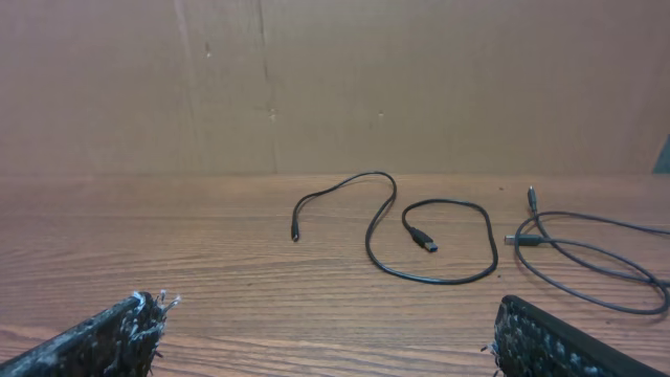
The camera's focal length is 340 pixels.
Q: For this image, determine the depth of the thin black plug @ (424, 241). Answer in inches.
A: 16
Q: need to line the fingers up with the thin black plug @ (424, 241), which way, left or right?
A: right
